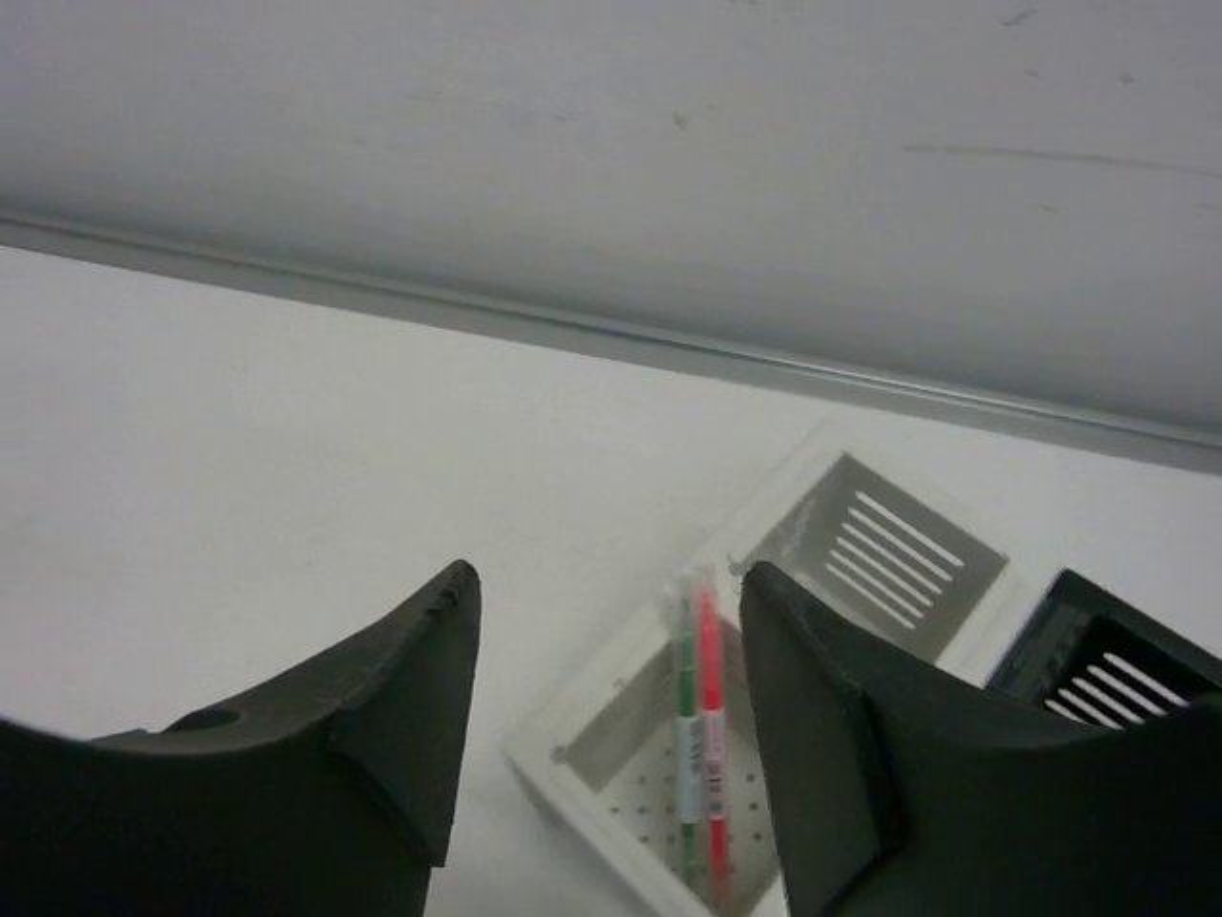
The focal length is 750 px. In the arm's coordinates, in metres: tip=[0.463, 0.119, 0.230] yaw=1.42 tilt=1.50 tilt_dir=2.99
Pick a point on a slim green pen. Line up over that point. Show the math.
Slim green pen: at (690, 744)
Going straight down, the gripper lands at: (631, 835)
Offset right in the image ≈ 0.022 m
Offset up in the image ≈ 0.013 m
Image right, in the arm's axes = (cos(yaw), sin(yaw)) = (cos(1.42), sin(1.42)) = (0.150, 0.989)
Image up, in the arm's axes = (-sin(yaw), cos(yaw)) = (-0.989, 0.150)
Move = offset right · image right + offset up · image up = 0.022 · (0.150, 0.989) + 0.013 · (-0.989, 0.150) = (-0.010, 0.024) m
Goal = tip + move = (0.463, 0.119) + (-0.010, 0.024) = (0.453, 0.143) m
Distance to move = √((-0.010)² + 0.024²) = 0.026 m
Lined up before the move (within 0.02 m)? 0.026 ≥ 0.02, so no
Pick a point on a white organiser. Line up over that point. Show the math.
White organiser: at (863, 533)
Going straight down, the gripper lands at: (631, 835)
Offset right in the image ≈ 0.106 m
Offset up in the image ≈ 0.104 m
Image right, in the arm's axes = (cos(yaw), sin(yaw)) = (cos(1.42), sin(1.42)) = (0.150, 0.989)
Image up, in the arm's axes = (-sin(yaw), cos(yaw)) = (-0.989, 0.150)
Move = offset right · image right + offset up · image up = 0.106 · (0.150, 0.989) + 0.104 · (-0.989, 0.150) = (-0.087, 0.120) m
Goal = tip + move = (0.463, 0.119) + (-0.087, 0.120) = (0.376, 0.239) m
Distance to move = √((-0.087)² + 0.120²) = 0.148 m
Lined up before the move (within 0.02 m)? 0.148 ≥ 0.02, so no
